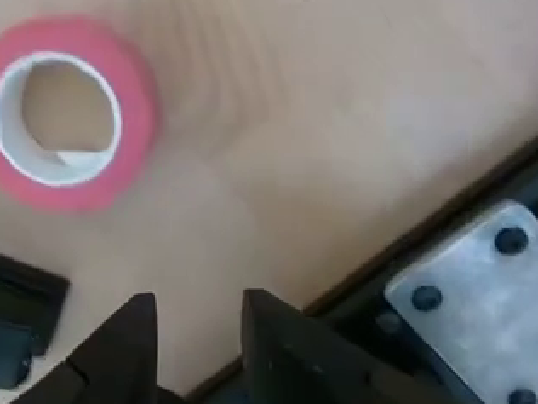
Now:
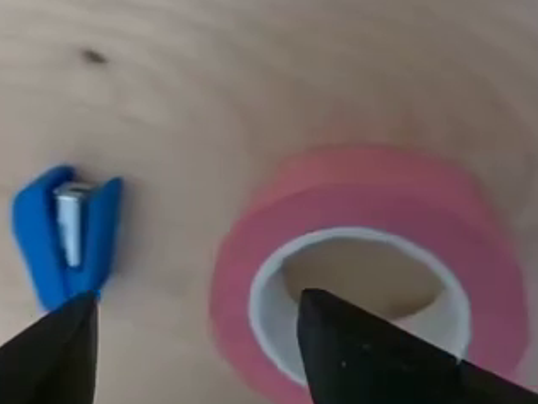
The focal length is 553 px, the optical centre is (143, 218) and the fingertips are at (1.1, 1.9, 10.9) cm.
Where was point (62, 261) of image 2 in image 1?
out of view
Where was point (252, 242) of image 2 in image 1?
[11, 46]
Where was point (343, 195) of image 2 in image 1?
[78, 35]
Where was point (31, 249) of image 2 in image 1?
out of view
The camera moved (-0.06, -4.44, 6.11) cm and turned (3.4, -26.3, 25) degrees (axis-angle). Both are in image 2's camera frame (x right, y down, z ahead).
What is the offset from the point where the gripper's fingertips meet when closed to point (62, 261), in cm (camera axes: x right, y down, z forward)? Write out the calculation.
In image 1: out of view, so can't triangulate
Depth ≈ 14.6 cm
Right of the camera = (x − centre x) × depth ÷ focal length = (62 − 143) × 14.6 ÷ 553 = -2.1 cm
Down from the camera = (y − centre y) × depth ÷ focal length = (261 − 218) × 14.6 ÷ 553 = 1.1 cm
Offset = (right, down, depth) − fingertips = (-2.1, 1.1, 14.6) − (1.1, 1.9, 10.9) = (-3.2, -0.8, 3.7) cm
Would closing now pinch that exact spot? no
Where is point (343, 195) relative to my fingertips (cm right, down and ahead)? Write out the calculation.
In image 1: (78, 35)
Lens distortion: small
Without the rotation = (78, 35) rotated by (-3.4, 26.3, -25) degrees = (263, 56)
Shift in y = 56 − 195 = -139 px
Pixels from centre = 56 − 218 = -162 px
Depth = (focal length × move down − pixels from centre × move ahead) ÷ shift = (553 × (-4.44) − (-162) × 6.11) ÷ (-139) = (-2455.32 − (-989.82)) ÷ (-139) = -1465.5 ÷ (-139) = 10.5 cm
Right of the camera = (x − centre x) × depth ÷ focal length = (343 − 143) × 10.5 ÷ 553 = 3.8 cm
Down from the camera = (y − centre y) × depth ÷ focal length = (195 − 218) × 10.5 ÷ 553 = -0.4 cm
Offset = (right, down, depth) − fingertips = (3.8, -0.4, 10.5) − (1.1, 1.9, 10.9) = (2.7, -2.3, -0.4) cm
Would closing now pinch that exact spot? no
